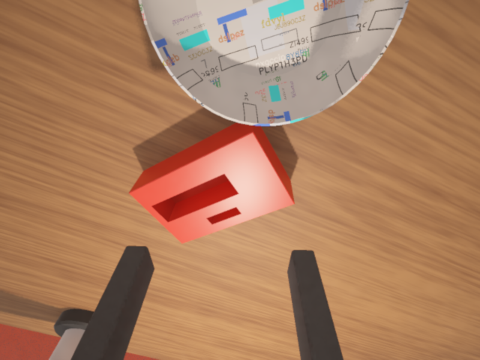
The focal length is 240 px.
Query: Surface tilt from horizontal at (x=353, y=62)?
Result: About 60 degrees.
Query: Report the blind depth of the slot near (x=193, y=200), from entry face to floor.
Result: About 2.3cm.
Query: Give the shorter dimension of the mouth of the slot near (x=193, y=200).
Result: About 2.0cm.
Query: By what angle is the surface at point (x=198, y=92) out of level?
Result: About 72 degrees.
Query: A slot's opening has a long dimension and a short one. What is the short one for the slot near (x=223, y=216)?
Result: About 0.8cm.
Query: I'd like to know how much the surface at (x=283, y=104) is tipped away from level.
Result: About 56 degrees.
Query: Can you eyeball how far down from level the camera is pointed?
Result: About 53 degrees.
